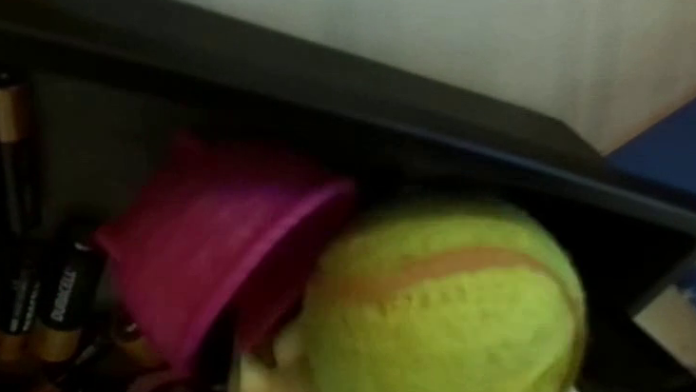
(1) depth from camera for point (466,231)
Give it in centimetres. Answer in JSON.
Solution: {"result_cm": 14.6}
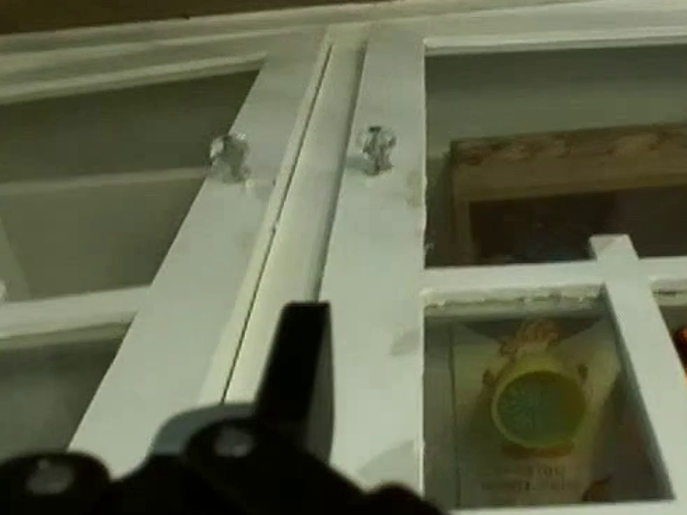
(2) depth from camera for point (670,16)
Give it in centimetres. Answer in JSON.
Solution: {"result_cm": 104.5}
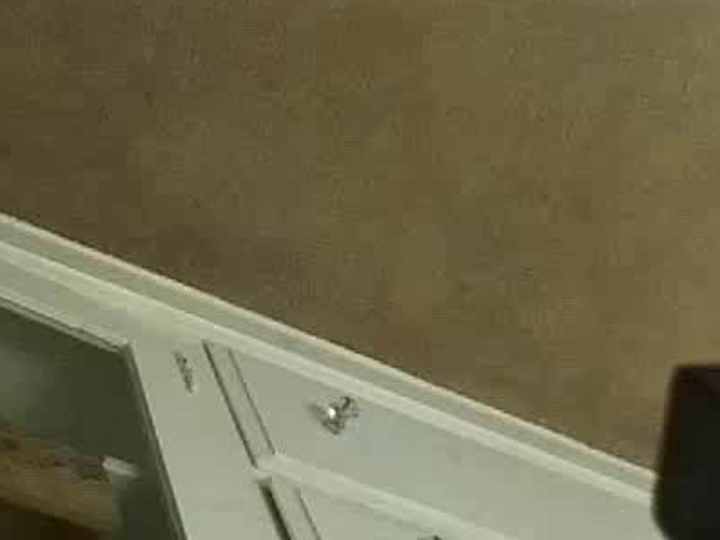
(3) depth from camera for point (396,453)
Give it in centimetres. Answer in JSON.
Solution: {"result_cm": 129.6}
